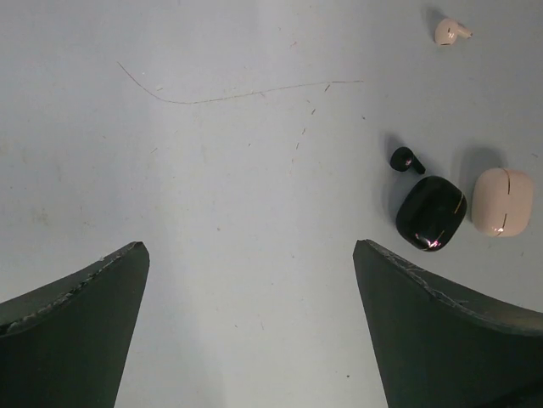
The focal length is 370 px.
At what distance from the camera does the spot at pixel column 96, row 76 appear?
[A] 0.400 m
[B] 0.220 m
[B] 0.220 m
At what distance from the camera does the spot at pixel column 240, row 160 appear?
[A] 0.456 m
[B] 0.835 m
[C] 0.249 m
[C] 0.249 m
At what distance from the camera does the spot at pixel column 256, row 129 appear?
[A] 0.250 m
[B] 0.386 m
[C] 0.596 m
[D] 0.921 m
[A] 0.250 m
